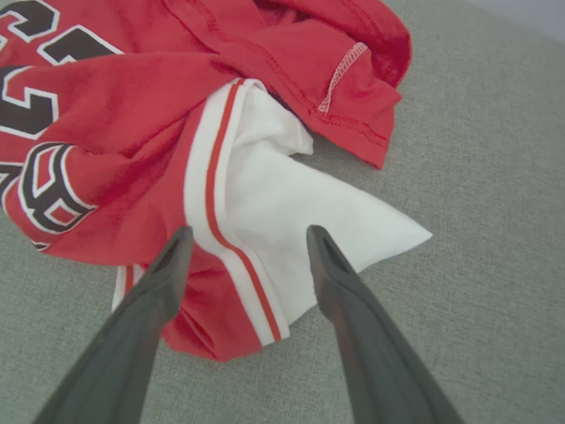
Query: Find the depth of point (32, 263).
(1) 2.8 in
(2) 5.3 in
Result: 2
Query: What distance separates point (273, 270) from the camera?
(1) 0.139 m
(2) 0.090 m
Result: 1
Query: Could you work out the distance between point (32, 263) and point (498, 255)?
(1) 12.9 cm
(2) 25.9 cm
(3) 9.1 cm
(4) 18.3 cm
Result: 2
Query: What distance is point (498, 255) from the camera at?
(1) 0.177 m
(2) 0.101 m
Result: 1
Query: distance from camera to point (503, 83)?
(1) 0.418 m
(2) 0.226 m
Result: 2
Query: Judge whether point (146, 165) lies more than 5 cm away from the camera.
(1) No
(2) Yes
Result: 2
